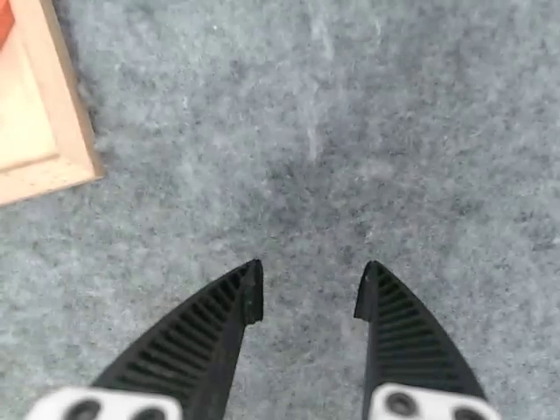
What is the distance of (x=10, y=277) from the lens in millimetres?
143

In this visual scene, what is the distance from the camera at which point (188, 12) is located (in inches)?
5.35

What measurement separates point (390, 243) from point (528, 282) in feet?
0.178

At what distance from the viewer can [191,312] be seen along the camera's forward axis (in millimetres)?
101

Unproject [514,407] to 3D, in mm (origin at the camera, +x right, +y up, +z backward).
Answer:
(87, -76, -152)

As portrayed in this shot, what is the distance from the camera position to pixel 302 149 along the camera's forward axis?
141 millimetres

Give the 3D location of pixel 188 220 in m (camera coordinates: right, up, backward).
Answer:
(-0.036, -0.004, -0.142)

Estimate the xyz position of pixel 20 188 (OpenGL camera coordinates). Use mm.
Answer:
(-89, 7, -131)

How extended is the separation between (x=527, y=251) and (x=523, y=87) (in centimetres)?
6.0

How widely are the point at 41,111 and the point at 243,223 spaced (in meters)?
0.077

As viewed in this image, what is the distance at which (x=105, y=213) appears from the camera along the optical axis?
0.465ft

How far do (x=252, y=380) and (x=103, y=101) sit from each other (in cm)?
11.4

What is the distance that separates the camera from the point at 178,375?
0.270 ft

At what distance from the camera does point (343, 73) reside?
0.139m

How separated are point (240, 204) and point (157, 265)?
0.038 metres

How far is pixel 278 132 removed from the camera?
14.0 cm

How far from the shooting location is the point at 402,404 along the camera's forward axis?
0.243ft

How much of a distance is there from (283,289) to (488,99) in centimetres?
10.1
